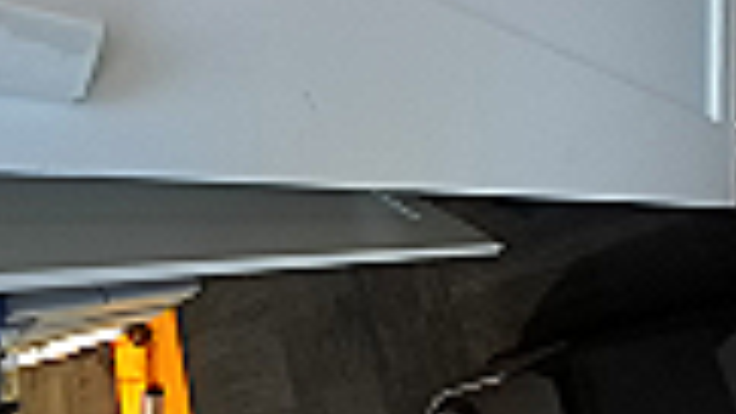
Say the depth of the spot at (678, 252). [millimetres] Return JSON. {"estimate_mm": 822}
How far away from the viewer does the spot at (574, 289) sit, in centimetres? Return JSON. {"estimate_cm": 93.8}
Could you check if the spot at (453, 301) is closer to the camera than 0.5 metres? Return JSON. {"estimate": false}
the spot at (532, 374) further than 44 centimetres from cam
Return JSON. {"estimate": true}
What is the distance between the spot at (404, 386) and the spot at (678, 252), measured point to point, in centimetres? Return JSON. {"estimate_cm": 64.9}
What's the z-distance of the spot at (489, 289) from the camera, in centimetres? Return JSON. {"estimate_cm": 105.9}
